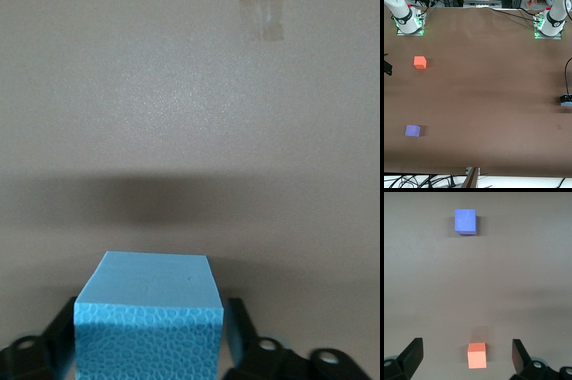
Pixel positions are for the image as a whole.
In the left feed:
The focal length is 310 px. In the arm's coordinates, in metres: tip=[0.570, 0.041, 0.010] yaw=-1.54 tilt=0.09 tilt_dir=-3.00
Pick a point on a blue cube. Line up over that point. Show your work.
Blue cube: at (150, 316)
Going straight down, the gripper lands at: (156, 309)
Gap right in the picture ~ -0.001 m
Gap up in the picture ~ 0.016 m, after correcting for the viewing angle (in raw pixels, the point is below the landing spot)
Picture right, in the arm's axes = (cos(yaw), sin(yaw)) = (cos(-1.54), sin(-1.54)) = (0.031, -1.000)
Picture up, in the arm's axes = (-sin(yaw), cos(yaw)) = (1.000, 0.031)
Move = gap right * picture right + gap up * picture up = -0.001 * (0.031, -1.000) + 0.016 * (1.000, 0.031) = (0.016, 0.001) m
Goal = tip + move = (0.570, 0.041) + (0.016, 0.001) = (0.586, 0.042) m
Length of the move = sqrt(0.016**2 + 0.001**2) = 0.016 m
Lined up to begin with (within 0.02 m)? 0.016 < 0.02, so yes
